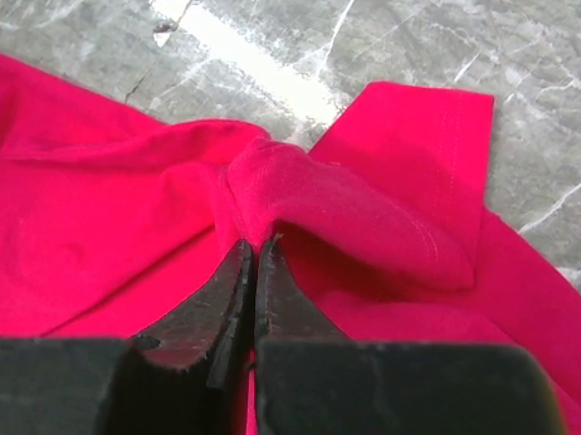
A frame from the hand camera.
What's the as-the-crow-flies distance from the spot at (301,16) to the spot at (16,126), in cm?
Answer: About 17.5 centimetres apart.
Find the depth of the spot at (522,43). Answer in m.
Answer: About 0.229 metres from the camera.
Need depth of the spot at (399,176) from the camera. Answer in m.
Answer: The spot at (399,176) sits about 0.237 metres away.
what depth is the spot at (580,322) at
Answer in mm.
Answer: 225 millimetres from the camera.
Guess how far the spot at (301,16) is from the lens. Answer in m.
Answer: The depth is 0.248 metres.
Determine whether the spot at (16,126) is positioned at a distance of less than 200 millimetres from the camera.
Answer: no
